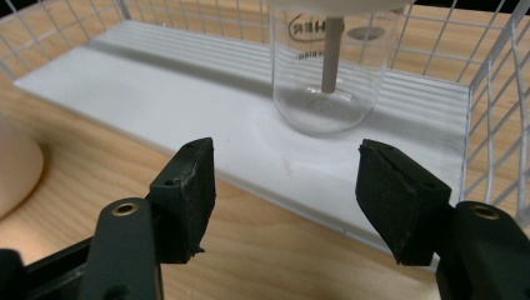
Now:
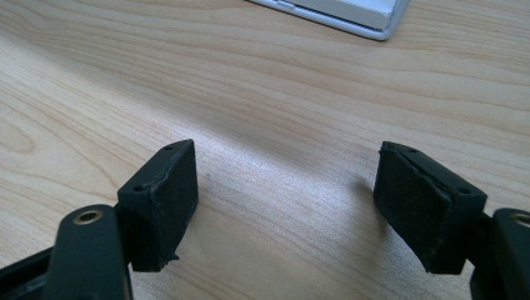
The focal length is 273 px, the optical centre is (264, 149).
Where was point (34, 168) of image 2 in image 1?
out of view
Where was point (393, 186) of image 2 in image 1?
on the gripper
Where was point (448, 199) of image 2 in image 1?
on the gripper
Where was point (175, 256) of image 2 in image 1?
on the gripper
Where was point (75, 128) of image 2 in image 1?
out of view
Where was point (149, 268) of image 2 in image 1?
on the gripper
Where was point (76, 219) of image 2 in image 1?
on the gripper
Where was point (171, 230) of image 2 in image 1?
on the gripper
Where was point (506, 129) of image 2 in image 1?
out of view
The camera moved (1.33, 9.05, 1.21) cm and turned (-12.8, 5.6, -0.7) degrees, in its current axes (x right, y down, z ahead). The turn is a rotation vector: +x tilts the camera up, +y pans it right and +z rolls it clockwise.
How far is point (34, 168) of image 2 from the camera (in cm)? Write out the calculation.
In image 1: out of view, so can't triangulate
Estimated depth ≈ 11.0 cm
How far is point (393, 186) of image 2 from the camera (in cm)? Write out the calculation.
In image 1: it moves with the camera, so can't triangulate
Estimated depth ≈ 8.3 cm
